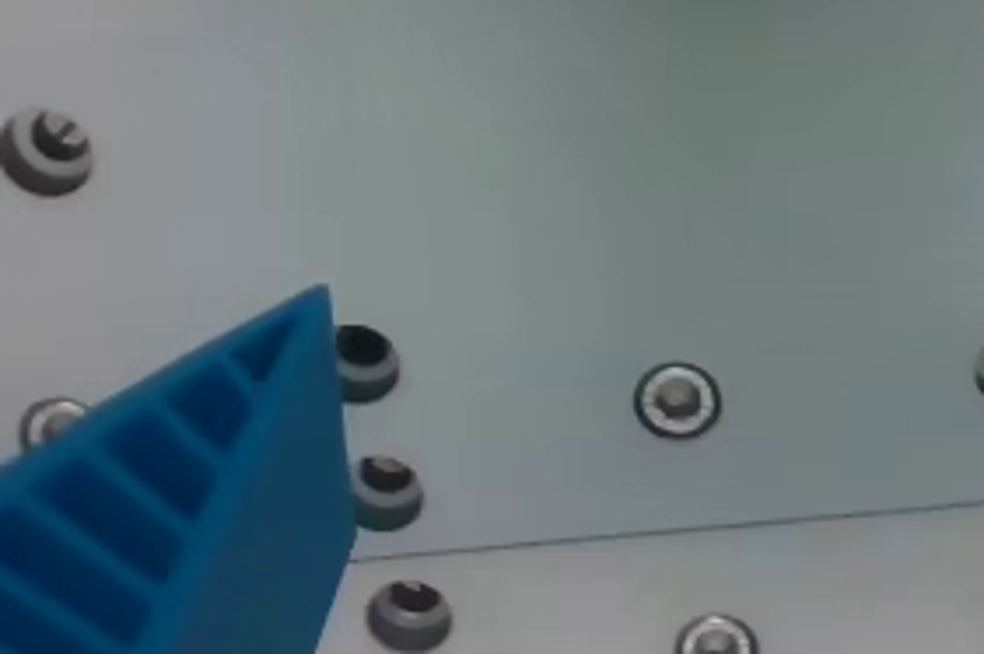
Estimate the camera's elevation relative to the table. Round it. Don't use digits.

Thirty-eight centimetres.

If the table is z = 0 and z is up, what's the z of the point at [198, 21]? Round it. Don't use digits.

Zero centimetres.

